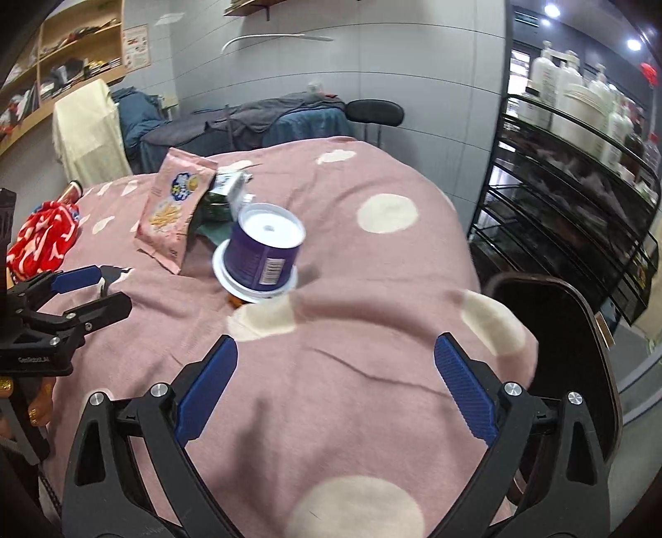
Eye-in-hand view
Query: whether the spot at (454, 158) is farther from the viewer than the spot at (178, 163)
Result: yep
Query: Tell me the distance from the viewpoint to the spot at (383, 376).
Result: Somewhere near 138 millimeters.
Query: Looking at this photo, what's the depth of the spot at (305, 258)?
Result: Roughly 283 millimeters.
